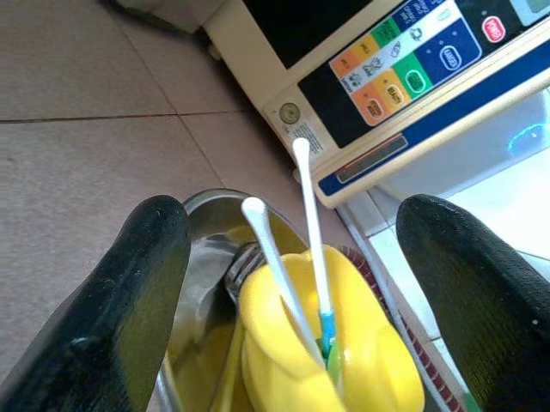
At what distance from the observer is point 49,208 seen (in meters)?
0.135

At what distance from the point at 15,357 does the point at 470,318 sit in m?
0.126

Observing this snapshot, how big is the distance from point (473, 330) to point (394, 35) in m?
0.268

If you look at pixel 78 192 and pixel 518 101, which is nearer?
pixel 78 192

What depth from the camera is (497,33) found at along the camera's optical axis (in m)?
0.258

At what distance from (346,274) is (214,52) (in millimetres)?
257

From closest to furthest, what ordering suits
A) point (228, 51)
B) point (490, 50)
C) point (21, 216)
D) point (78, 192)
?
point (21, 216) < point (78, 192) < point (490, 50) < point (228, 51)

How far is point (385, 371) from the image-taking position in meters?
0.196

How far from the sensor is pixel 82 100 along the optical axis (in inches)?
7.00

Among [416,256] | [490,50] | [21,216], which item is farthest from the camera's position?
[490,50]

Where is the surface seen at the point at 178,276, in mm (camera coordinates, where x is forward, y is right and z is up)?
(89, -26, -18)

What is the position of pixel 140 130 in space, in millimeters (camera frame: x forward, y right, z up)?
(205, -82, 47)

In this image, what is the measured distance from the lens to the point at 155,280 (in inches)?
2.86

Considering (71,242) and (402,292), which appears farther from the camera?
(402,292)

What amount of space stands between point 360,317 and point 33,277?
169mm

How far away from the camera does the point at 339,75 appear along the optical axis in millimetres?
295

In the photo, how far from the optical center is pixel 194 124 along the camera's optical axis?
0.852ft

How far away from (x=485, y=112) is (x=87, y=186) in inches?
11.58

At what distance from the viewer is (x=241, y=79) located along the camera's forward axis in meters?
0.317

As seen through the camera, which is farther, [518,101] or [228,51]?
[228,51]

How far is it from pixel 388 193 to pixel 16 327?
0.450 m

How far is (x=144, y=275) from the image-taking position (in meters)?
0.068

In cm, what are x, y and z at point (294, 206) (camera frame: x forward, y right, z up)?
(33.8, 1.7, 0.2)
